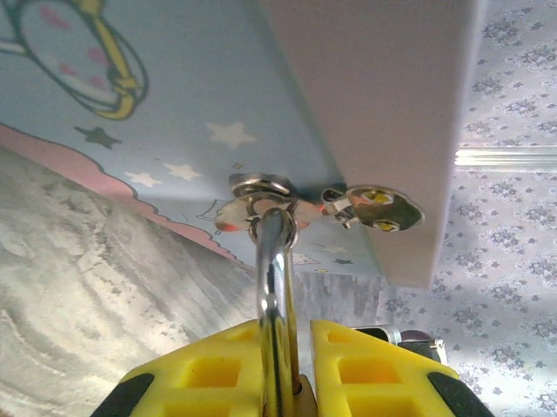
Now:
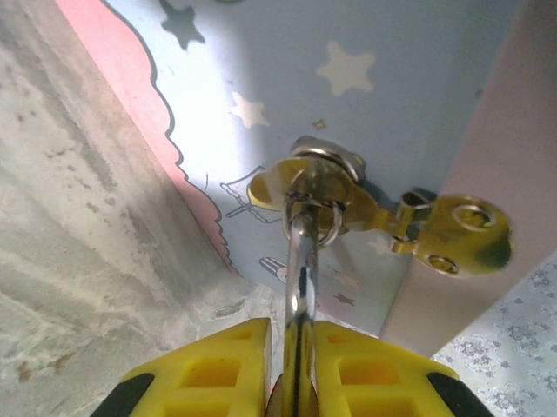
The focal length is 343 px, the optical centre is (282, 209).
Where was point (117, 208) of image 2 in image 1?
[176, 329]
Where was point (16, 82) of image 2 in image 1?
[126, 286]
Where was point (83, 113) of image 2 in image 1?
[154, 285]
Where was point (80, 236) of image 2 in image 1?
[160, 352]
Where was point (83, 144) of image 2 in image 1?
[156, 301]
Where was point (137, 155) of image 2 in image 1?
[182, 293]
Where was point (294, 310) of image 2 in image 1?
moved
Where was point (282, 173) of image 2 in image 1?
moved
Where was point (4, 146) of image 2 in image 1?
[124, 319]
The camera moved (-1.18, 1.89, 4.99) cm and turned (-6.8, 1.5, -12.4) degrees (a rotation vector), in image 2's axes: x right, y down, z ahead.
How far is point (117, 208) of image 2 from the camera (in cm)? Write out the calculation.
Match in image 1: (176, 329)
Lens distortion: small
With the camera's turn undone = (176, 329) rotated by (6.8, -1.5, 12.4) degrees = (151, 260)
Disparity in y = 260 - 208 = 52 px
Pixels from centre = 260 - 209 = 51 px
Depth = (focal length * move down - pixels from centre * move ahead) / disparity = (343 * 1.89 - 51 * 4.99) / 52 = (648.27 - 254.49) / 52 = 393.78 / 52 = 7.6 cm
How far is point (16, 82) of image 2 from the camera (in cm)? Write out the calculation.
Match in image 1: (126, 286)
Lens distortion: small
With the camera's turn undone = (126, 286) rotated by (6.8, -1.5, 12.4) degrees = (109, 209)
Disparity in y = 209 - 82 = 127 px
Pixels from centre = 209 - 209 = 0 px
Depth = (focal length * move down - pixels from centre * move ahead) / disparity = (343 * 1.89 - 0 * 4.99) / 127 = (648.27 - 0) / 127 = 648.27 / 127 = 5.1 cm
